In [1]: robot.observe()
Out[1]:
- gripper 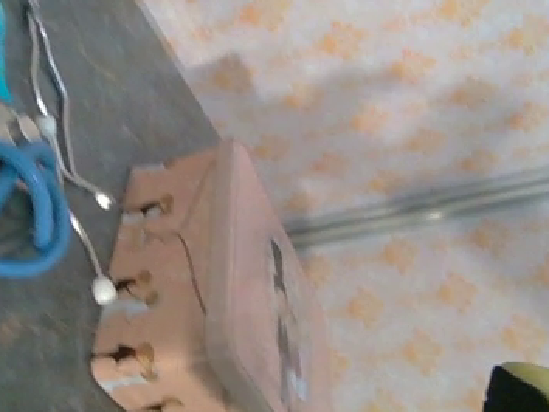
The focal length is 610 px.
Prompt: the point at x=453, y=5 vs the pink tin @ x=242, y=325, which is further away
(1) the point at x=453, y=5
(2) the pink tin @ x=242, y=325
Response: 1

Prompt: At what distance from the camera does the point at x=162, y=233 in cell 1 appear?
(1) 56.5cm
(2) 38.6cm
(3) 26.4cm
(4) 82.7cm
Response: 2

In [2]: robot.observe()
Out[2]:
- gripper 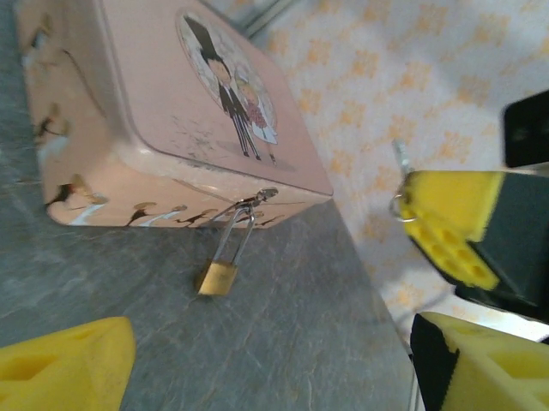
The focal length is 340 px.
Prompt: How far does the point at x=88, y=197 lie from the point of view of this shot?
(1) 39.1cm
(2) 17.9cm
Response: 2

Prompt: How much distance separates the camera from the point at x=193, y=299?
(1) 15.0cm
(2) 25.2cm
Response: 2

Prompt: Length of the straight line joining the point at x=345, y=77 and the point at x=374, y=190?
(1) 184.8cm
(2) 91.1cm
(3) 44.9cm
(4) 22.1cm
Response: 4

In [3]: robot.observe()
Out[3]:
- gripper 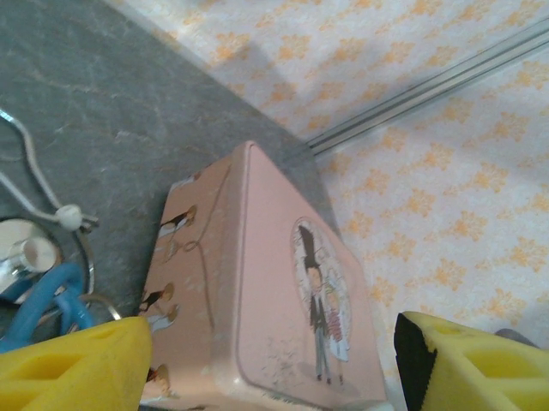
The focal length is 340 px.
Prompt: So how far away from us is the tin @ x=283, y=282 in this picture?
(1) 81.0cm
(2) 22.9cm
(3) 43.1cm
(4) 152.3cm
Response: 2

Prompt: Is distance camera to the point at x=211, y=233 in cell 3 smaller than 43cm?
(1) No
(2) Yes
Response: 2

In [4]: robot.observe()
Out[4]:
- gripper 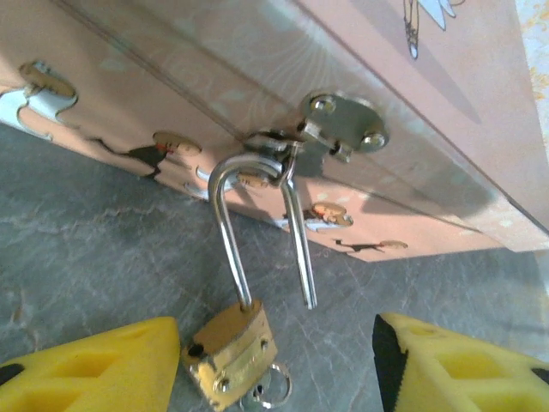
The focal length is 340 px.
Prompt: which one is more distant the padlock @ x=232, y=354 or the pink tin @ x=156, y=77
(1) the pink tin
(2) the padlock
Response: 2

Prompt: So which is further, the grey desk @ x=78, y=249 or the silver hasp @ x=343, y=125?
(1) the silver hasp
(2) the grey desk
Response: 2

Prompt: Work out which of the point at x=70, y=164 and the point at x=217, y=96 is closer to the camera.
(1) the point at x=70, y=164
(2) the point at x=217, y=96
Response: 2

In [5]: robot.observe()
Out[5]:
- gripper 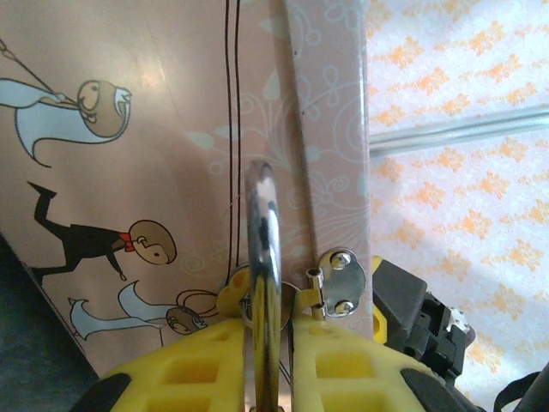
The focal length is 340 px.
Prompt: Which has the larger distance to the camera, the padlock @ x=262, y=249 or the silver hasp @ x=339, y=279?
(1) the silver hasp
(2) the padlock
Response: 1

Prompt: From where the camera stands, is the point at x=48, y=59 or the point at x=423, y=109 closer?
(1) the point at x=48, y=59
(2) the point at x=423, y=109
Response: 1

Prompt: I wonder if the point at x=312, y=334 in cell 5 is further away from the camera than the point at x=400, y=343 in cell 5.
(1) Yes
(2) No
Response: 2

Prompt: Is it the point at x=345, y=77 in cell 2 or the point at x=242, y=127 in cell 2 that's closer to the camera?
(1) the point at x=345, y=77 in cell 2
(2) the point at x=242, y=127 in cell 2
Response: 2

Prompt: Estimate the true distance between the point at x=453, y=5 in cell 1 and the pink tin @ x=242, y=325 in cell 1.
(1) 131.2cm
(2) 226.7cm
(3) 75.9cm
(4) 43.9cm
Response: 4

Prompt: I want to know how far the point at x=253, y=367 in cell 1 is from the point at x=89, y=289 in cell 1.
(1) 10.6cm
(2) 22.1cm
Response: 1

